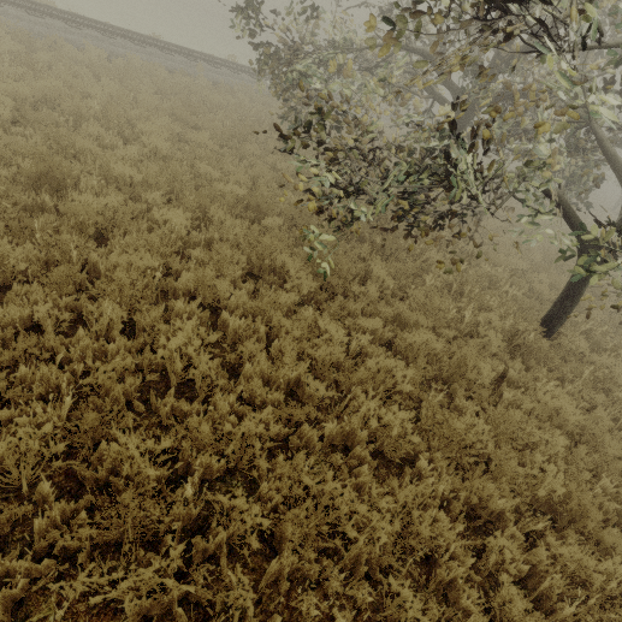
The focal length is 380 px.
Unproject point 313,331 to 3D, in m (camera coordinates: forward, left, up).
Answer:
(5.48, -0.04, -0.30)

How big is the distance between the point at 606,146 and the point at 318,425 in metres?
7.16

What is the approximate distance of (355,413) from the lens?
4803 millimetres

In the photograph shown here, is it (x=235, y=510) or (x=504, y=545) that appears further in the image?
(x=504, y=545)

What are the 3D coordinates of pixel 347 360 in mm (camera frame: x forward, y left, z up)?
(5747, -546, -746)

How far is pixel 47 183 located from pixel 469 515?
26.5 ft

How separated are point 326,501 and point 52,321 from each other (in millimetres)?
3537

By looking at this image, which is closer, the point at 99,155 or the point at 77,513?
the point at 77,513

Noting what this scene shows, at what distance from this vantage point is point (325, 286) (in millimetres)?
6719

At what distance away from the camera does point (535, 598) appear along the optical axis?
3.75 m

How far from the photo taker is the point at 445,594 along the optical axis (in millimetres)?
3548

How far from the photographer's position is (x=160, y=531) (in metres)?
2.99

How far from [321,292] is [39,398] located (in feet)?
13.9

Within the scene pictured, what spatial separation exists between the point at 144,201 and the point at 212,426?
498cm

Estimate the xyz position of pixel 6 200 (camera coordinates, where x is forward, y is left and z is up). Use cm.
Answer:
(552, 425, 154)

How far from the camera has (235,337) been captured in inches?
209

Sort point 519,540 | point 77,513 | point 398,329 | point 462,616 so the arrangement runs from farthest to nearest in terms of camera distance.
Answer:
point 398,329
point 519,540
point 462,616
point 77,513

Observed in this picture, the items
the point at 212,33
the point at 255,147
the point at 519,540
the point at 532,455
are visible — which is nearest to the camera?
the point at 519,540

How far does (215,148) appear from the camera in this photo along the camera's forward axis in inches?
406

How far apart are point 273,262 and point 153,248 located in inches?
77.6

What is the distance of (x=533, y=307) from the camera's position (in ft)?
29.7

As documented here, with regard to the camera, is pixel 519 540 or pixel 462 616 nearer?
pixel 462 616
